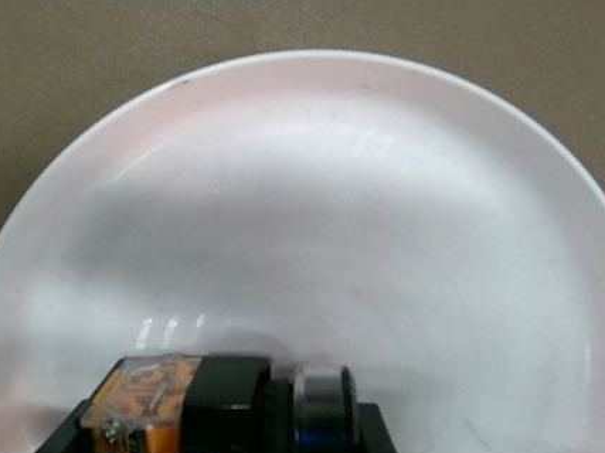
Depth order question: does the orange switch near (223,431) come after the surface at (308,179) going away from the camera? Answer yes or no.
no
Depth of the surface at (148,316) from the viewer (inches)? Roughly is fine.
Somewhere near 6 inches.
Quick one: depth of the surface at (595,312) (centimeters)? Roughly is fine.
16 centimeters, roughly.
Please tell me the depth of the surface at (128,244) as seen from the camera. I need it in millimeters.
I'd estimate 147 millimeters.
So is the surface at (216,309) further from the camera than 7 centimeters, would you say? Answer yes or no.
yes
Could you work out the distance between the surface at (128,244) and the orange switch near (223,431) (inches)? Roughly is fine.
About 2 inches, straight-line.
